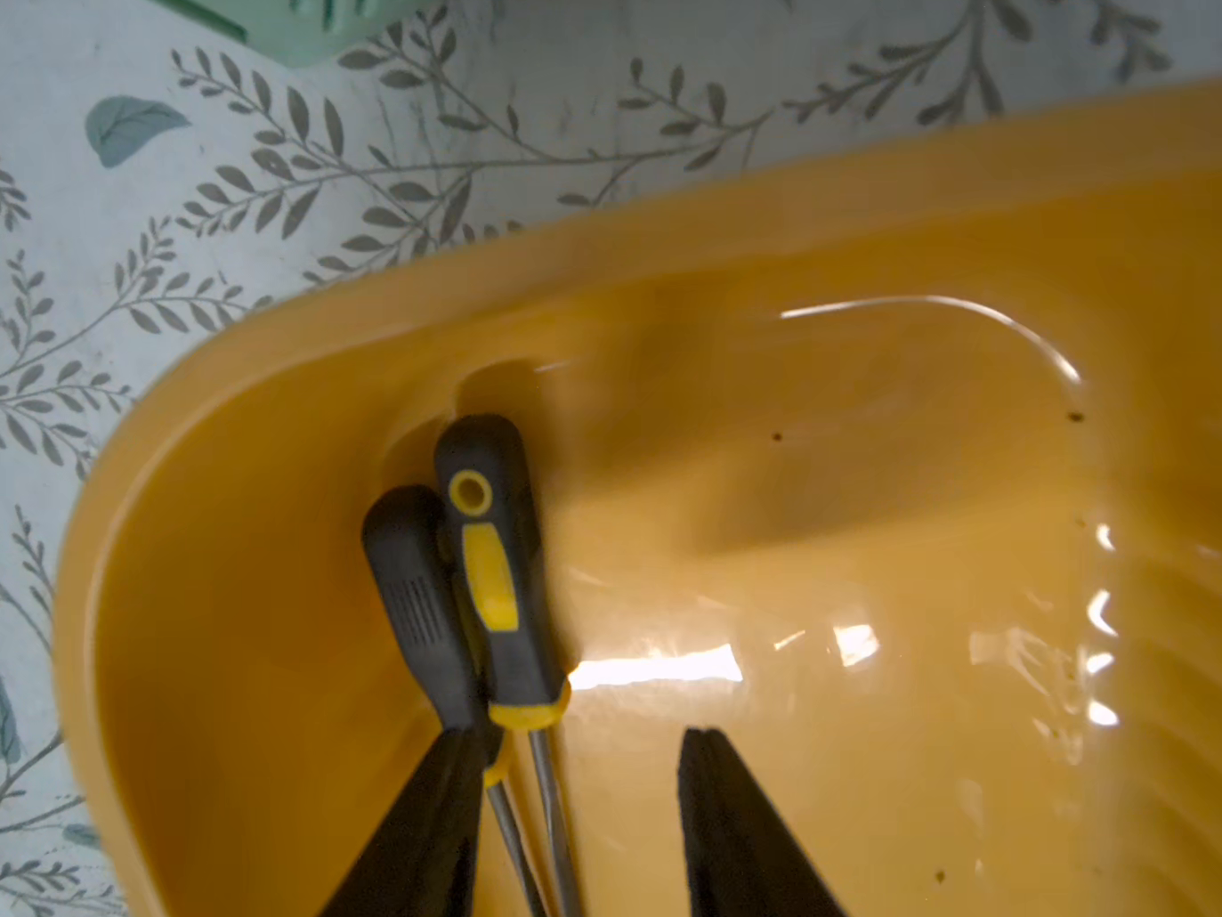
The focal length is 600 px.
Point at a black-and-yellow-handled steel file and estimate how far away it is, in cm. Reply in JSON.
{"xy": [479, 458], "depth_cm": 10.8}
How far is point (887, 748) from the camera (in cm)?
12.5
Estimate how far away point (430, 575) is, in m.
0.11
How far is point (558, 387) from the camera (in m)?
0.12
